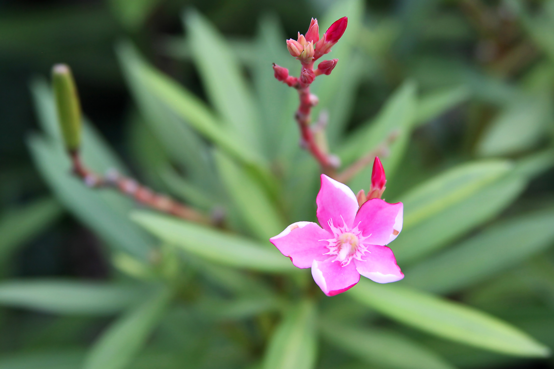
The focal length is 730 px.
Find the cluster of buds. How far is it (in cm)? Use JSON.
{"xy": [303, 83], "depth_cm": 26.1}
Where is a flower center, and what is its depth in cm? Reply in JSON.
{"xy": [346, 244], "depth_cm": 25.9}
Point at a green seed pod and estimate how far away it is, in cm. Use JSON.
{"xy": [67, 105], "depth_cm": 32.6}
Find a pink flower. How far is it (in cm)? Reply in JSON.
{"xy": [345, 239], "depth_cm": 25.9}
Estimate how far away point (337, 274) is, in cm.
24.9
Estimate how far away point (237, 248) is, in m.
0.353
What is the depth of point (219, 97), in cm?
45.5
